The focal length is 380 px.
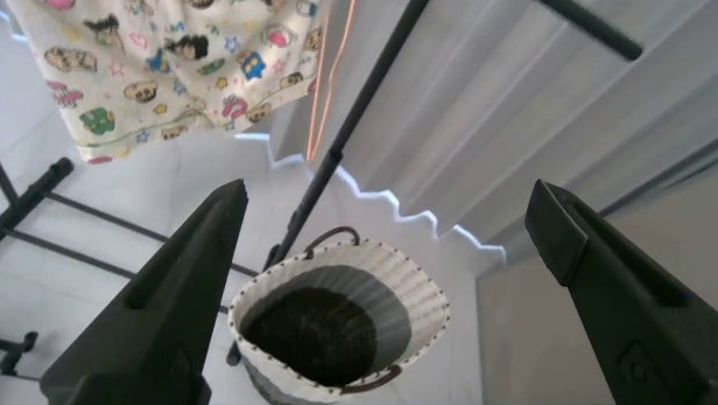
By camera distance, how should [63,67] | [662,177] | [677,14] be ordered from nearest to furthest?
[63,67]
[677,14]
[662,177]

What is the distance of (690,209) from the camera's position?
1039mm

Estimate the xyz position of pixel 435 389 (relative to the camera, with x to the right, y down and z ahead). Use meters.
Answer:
(0.266, 0.649, 1.295)

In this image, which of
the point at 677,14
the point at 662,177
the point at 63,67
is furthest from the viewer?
the point at 662,177

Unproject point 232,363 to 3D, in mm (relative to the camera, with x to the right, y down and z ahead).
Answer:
(-361, 460, 1067)

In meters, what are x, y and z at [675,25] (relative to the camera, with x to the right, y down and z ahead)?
(0.832, -0.466, 0.967)

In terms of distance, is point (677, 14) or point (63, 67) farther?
point (677, 14)

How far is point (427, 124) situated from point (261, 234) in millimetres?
701

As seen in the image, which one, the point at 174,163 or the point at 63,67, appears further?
the point at 174,163

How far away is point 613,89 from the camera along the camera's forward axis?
3.610 feet

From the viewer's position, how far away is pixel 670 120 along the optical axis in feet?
3.69

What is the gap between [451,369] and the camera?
1.36 m

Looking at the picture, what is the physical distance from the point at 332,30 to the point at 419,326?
2.943 ft

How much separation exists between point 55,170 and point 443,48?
1232 millimetres

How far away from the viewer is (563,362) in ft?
3.77

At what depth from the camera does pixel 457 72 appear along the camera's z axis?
45.72 inches

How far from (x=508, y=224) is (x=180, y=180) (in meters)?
1.32

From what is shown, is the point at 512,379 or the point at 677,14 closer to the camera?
the point at 677,14

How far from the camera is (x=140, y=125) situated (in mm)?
651

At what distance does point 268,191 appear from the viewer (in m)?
1.43

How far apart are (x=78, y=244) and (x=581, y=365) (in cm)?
151.2

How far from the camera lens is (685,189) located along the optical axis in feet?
3.51

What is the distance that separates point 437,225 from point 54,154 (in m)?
1.44
